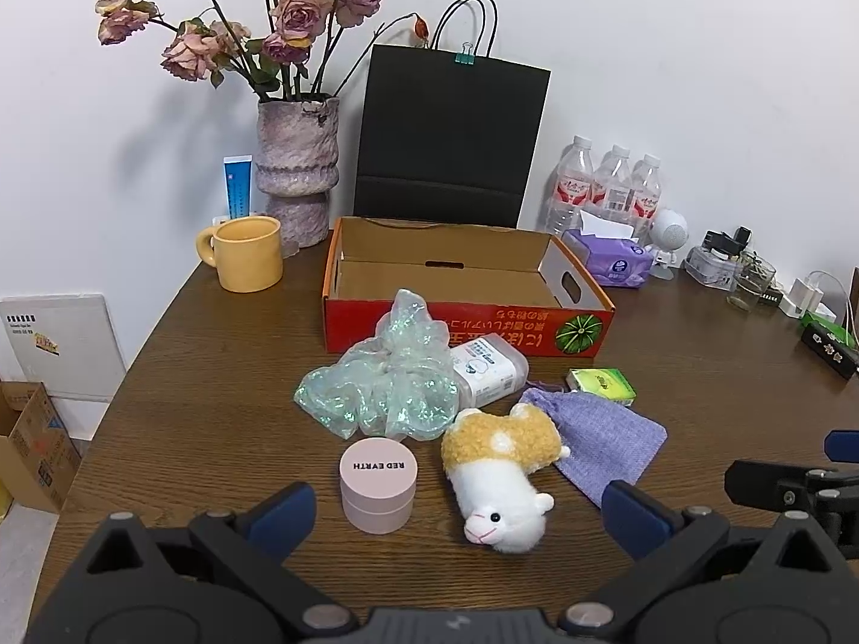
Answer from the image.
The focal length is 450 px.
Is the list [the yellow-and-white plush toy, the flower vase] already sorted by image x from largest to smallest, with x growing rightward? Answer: Yes
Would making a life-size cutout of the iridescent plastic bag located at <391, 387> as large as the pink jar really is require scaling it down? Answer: Yes
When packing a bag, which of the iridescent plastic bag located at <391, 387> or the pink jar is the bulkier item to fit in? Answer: The iridescent plastic bag
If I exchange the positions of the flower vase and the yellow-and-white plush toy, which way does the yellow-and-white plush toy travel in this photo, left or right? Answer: Left
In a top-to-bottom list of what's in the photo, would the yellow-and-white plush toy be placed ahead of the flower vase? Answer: No
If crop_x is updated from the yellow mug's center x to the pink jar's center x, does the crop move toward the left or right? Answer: Right
